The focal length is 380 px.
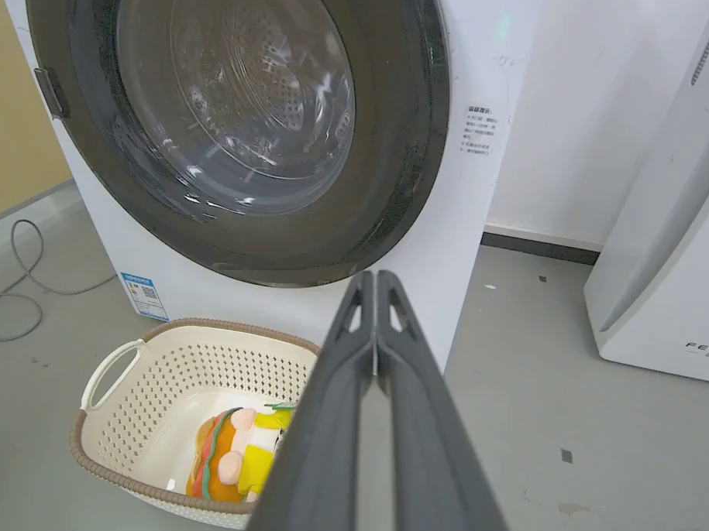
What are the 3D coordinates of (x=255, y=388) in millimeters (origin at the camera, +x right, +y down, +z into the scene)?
(-164, 204, 637)

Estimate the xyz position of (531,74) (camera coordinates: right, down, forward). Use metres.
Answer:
(0.359, -0.388, 0.747)

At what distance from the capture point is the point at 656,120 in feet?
2.372

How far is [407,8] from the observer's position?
0.286 m

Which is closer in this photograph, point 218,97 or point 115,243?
point 218,97

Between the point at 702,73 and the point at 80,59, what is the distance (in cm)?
81.0

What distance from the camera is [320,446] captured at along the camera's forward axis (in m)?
0.062

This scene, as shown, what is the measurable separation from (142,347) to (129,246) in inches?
7.25

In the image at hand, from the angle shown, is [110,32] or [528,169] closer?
[110,32]

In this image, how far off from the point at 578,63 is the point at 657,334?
530 millimetres

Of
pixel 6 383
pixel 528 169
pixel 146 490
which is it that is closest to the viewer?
pixel 146 490

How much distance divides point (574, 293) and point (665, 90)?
0.452m

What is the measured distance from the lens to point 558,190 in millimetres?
866

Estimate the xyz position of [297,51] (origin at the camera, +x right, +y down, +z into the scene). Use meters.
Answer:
(-0.060, -0.226, 0.396)

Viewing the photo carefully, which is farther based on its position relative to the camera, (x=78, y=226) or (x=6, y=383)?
(x=78, y=226)

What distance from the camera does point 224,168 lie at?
1.719 feet

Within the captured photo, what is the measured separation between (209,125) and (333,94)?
0.187 m

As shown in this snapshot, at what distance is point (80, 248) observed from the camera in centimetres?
98.9

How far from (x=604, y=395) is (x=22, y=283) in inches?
49.25

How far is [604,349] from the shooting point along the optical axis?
0.702 meters

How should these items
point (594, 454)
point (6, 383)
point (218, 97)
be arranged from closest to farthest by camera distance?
point (218, 97) → point (594, 454) → point (6, 383)

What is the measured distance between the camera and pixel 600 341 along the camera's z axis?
27.96 inches

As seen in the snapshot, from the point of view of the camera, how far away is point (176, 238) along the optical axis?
0.533 meters
